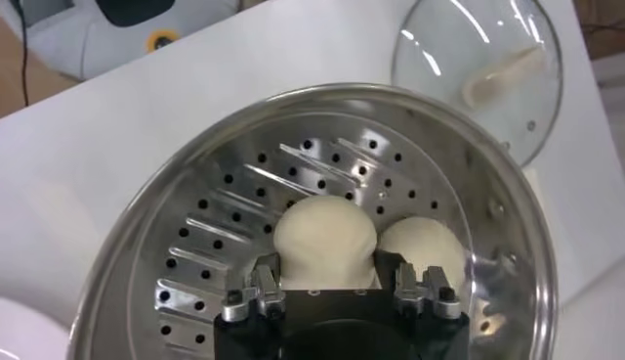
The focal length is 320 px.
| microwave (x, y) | No microwave visible |
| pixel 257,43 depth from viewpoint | 0.37 m |
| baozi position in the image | 325,240 |
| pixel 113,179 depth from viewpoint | 0.34 m |
